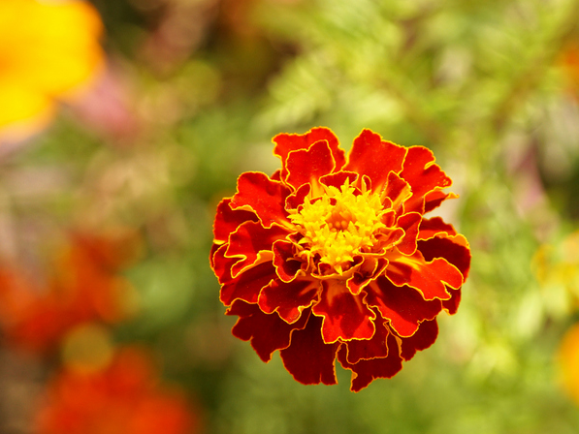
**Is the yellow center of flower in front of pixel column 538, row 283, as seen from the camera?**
Yes.

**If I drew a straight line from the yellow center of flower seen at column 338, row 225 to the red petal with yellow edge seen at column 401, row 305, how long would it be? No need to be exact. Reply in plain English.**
approx 2 cm

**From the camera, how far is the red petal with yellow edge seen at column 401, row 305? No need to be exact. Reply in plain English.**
The red petal with yellow edge seen at column 401, row 305 sits about 17 cm away.

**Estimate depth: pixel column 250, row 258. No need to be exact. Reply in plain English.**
Somewhere near 17 cm.

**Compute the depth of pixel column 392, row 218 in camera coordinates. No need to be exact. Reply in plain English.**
About 18 cm from the camera.

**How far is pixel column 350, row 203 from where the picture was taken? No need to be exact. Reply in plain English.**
About 18 cm from the camera.

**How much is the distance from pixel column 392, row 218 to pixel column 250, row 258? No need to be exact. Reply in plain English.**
The distance is about 3 cm.

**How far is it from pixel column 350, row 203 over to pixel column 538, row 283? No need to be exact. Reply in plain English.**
approx 7 cm

